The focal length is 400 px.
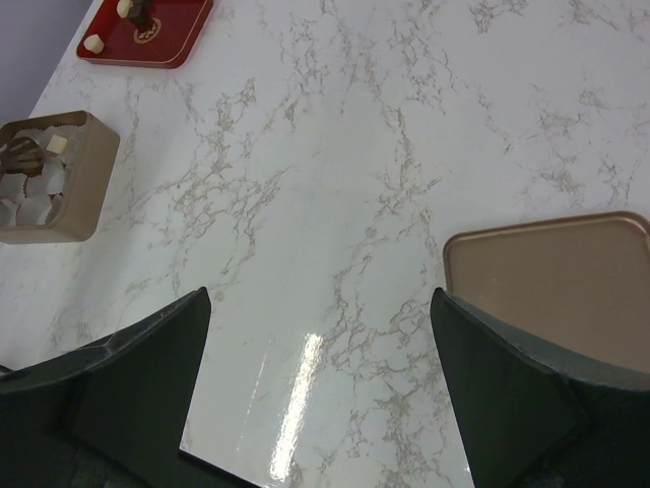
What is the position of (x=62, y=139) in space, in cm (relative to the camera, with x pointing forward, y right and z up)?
(62.4, -41.5, 16.7)

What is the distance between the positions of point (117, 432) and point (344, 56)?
1.799 ft

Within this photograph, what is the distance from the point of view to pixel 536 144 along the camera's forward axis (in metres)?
0.42

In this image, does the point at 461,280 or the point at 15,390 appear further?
the point at 461,280

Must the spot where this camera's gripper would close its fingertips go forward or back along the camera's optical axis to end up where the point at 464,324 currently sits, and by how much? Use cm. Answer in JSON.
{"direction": "back", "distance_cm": 3.4}

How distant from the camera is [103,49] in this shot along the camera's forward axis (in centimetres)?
69.8

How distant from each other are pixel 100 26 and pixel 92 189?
0.36 m

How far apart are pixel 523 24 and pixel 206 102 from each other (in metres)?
0.43

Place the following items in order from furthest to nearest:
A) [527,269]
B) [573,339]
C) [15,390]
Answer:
1. [527,269]
2. [573,339]
3. [15,390]

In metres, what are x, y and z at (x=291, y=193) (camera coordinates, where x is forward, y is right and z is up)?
(0.490, -0.039, 0.063)

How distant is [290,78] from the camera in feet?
1.81

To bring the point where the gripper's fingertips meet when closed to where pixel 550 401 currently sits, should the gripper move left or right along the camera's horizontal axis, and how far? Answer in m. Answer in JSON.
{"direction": "right", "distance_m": 0.043}

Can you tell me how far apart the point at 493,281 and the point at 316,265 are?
185 millimetres

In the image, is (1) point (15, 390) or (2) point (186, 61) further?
(2) point (186, 61)

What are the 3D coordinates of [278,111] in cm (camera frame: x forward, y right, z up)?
(53.9, -6.1, 18.2)

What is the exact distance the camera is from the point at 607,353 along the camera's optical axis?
342mm

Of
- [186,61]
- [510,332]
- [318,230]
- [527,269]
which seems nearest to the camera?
[510,332]

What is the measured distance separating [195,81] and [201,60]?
0.04m

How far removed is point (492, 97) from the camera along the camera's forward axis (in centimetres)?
45.7

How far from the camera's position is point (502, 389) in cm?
9.1

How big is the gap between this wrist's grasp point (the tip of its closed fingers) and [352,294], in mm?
281

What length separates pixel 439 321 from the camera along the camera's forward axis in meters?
0.14

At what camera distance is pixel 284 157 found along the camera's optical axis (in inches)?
20.12

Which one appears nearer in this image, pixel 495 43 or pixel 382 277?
pixel 382 277

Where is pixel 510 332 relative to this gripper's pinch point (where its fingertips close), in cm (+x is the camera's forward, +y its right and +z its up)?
(-4.9, 4.9, -0.2)

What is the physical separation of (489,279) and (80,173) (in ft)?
1.77

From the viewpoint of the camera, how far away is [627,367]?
33.5 cm
